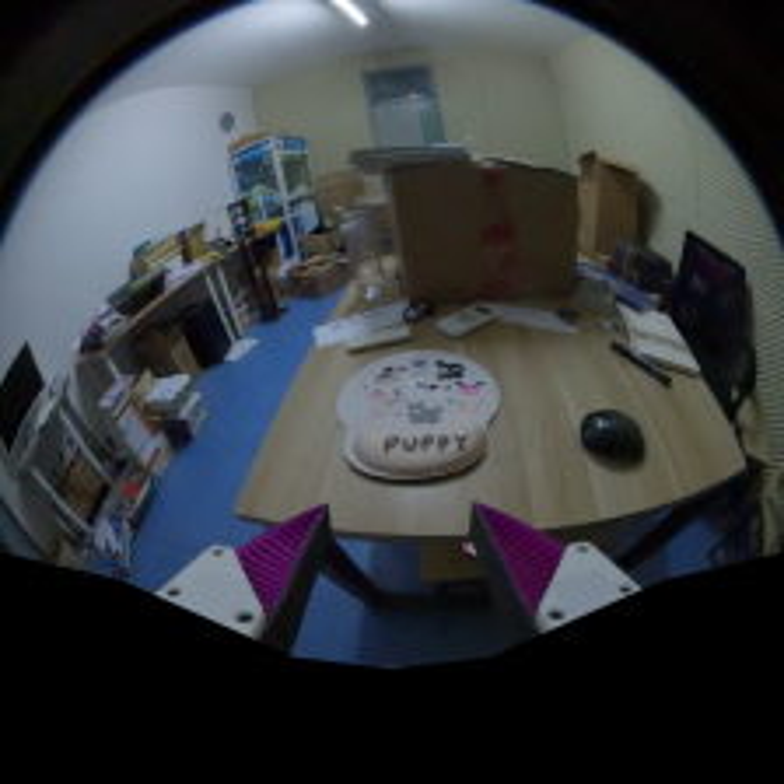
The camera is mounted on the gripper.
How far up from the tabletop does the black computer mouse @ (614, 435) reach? I'd say 3.6 cm.
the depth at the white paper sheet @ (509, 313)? It's 59.9 cm away.
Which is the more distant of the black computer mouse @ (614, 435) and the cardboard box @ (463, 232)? The cardboard box lies farther out.
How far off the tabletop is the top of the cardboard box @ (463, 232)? It reaches 29.3 cm.
